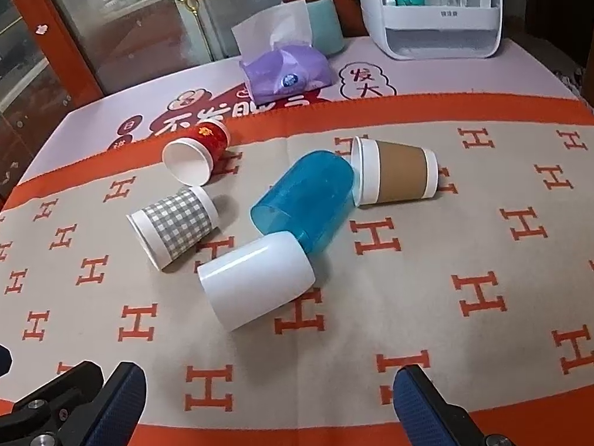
**If the picture were reflected across its vertical centre line, is the red paper cup @ column 189, row 158 then to the left or right of the brown-sleeved paper cup @ column 388, row 171?**
right

**Sweeping your gaze from the left side of the picture, which of the brown-sleeved paper cup @ column 388, row 171 or the white plastic cup @ column 247, row 282 would you notice later?**
the brown-sleeved paper cup

**If columns are counted from the image's left edge, is the grey checked paper cup @ column 172, row 224's column number minus the blue translucent cup @ column 310, row 200's positive or negative?**
negative

**Suppose a calibration error shifted a marker from the blue translucent cup @ column 310, row 200 to the red paper cup @ column 189, row 158. In which direction is the shift, left or right?**
left

